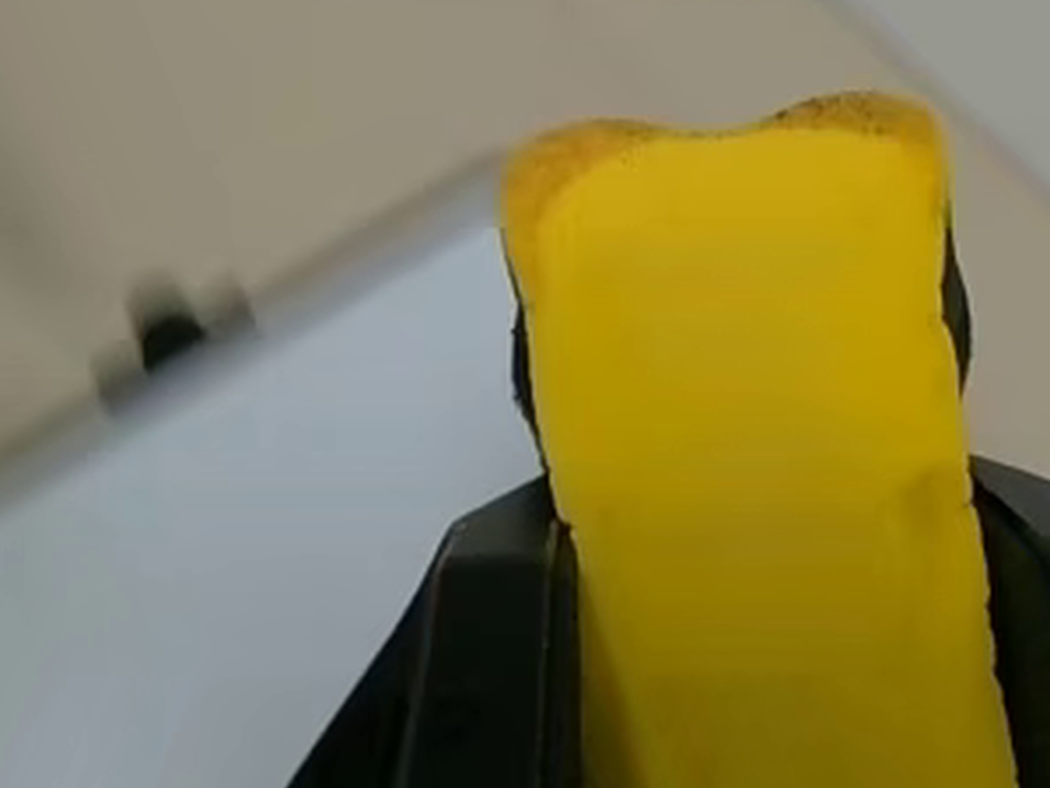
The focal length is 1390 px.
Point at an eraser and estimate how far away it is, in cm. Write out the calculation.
Position in the image: (785, 611)
Endpoints: (584, 645), (987, 601)
Size in the image = √((987 − 584)² + (645 − 601)²) = 405 px
Real size ≈ 2.4 cm
Distance from the camera = focal length × real size / size in the image = 1390 × 2.4 / 405 = 8.2 cm
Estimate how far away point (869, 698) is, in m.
0.077
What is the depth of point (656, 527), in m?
0.081
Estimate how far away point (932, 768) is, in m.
0.075
